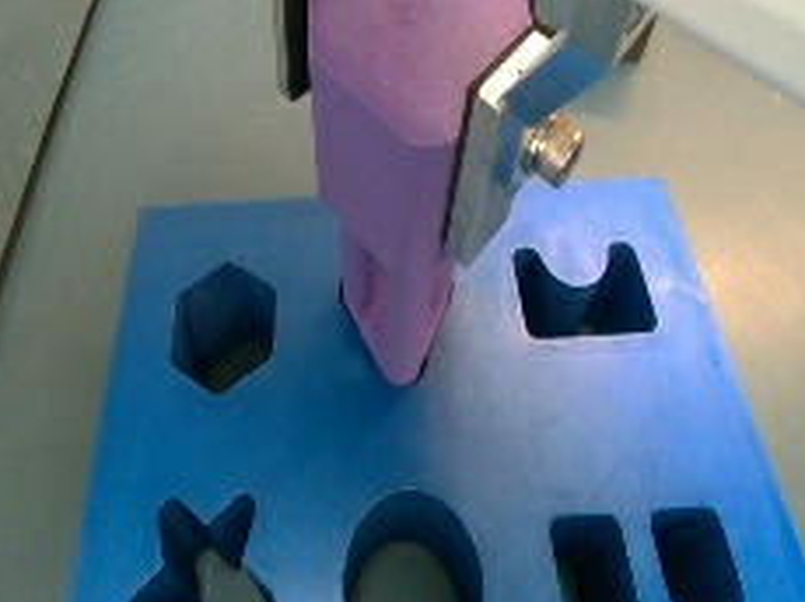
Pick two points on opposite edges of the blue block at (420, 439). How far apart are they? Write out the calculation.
Actual size ~ 23.0 cm
Edges: (103, 439), (757, 439)
Size in the image = 757 - 103 = 654 px
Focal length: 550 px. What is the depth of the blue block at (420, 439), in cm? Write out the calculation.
Distance = focal length * actual size / size in the image = 550 * 23.0 / 654 = 19.3 cm
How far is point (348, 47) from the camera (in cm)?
13.2
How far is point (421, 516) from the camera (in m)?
0.196
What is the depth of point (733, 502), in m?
0.179
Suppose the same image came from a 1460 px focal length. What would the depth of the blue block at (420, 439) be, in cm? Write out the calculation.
Distance = focal length * actual size / size in the image = 1460 * 23.0 / 654 = 51.3 cm
